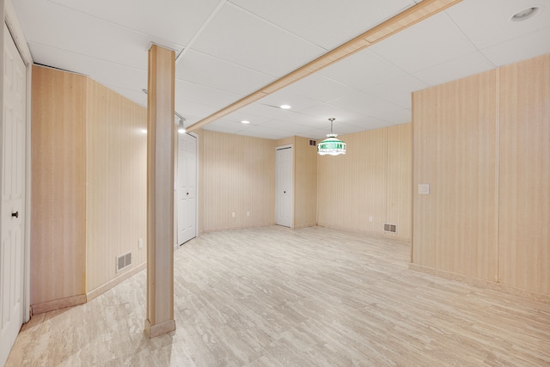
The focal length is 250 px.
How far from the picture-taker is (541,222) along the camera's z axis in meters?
2.76

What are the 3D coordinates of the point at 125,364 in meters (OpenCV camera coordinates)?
(-1.10, 1.34, 1.81)

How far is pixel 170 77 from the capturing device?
2305 millimetres

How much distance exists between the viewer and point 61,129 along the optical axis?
2662 millimetres

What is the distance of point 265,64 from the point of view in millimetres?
2809

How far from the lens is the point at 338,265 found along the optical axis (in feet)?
13.3

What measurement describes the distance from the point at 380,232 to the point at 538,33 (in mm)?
4728

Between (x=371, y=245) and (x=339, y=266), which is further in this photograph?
(x=371, y=245)

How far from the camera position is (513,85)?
294cm

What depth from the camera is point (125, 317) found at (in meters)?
2.47

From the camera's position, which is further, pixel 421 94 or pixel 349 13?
pixel 421 94

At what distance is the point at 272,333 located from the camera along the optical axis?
2.21m

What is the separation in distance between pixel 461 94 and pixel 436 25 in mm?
1678

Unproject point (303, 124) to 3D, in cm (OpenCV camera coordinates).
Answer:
(67, -138, 575)

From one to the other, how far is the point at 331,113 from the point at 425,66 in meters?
2.08

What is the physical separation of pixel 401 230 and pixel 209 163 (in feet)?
16.6

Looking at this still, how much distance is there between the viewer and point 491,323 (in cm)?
236

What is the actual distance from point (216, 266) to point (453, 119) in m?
4.11

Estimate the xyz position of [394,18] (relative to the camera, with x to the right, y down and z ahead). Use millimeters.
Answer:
(954, -1322, 1974)

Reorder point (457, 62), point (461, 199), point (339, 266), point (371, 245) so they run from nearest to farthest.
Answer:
point (457, 62)
point (461, 199)
point (339, 266)
point (371, 245)

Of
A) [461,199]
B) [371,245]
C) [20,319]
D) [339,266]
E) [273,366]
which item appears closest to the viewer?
[273,366]

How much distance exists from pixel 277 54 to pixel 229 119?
2914 mm

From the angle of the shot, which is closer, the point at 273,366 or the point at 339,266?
the point at 273,366
